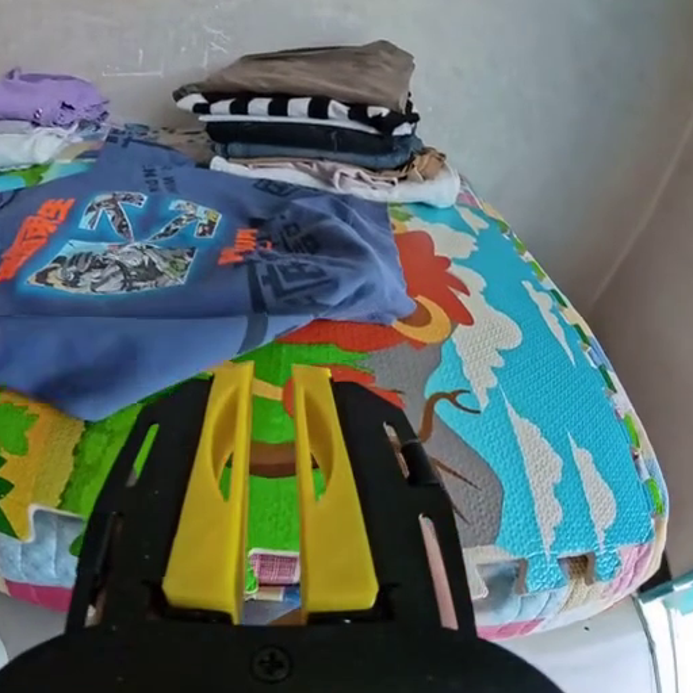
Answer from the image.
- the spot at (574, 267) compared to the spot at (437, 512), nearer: the spot at (437, 512)
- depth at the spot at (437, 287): 53.5 cm
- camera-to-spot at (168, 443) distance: 7.9 cm
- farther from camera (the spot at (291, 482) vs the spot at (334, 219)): the spot at (334, 219)
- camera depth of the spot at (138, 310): 35.9 cm
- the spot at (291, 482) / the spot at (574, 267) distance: 163.3 cm
